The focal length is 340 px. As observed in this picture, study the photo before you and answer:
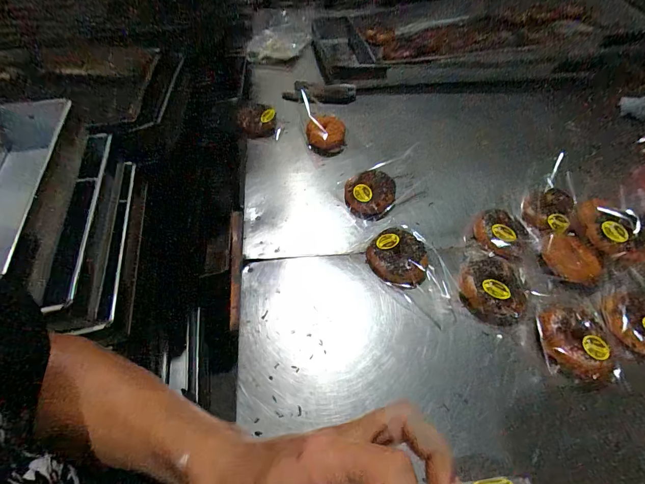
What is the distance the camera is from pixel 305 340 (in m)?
0.499

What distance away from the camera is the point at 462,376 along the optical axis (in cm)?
47.2

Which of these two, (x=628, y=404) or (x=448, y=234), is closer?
(x=628, y=404)

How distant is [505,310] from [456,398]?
15.3 cm

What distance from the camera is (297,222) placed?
2.088ft

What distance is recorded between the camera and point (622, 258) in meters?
0.546

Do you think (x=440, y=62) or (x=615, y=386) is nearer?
(x=615, y=386)

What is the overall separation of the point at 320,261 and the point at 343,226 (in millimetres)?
88

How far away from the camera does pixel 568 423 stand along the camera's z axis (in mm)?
434

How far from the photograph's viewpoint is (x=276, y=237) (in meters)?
0.614

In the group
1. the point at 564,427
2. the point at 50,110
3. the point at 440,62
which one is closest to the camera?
the point at 564,427

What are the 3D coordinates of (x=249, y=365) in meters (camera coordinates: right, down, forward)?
(-0.100, 0.170, 0.468)

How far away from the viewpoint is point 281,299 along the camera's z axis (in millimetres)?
539

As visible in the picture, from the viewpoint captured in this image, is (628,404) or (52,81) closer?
(628,404)

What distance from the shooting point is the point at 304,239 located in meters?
0.617

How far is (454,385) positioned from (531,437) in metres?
0.101

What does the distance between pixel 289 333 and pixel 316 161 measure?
38.7 cm

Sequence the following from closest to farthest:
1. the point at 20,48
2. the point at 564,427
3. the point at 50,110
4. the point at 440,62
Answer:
the point at 564,427 < the point at 20,48 < the point at 50,110 < the point at 440,62

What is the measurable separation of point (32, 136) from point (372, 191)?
23.35 inches

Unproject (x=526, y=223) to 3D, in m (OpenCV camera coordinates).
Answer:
(0.381, -0.035, 0.637)

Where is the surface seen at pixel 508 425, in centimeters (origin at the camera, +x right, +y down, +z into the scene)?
(23.7, 23.4, 43.4)

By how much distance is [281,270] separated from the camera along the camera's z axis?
57.2 cm

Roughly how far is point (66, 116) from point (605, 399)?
91.2 centimetres
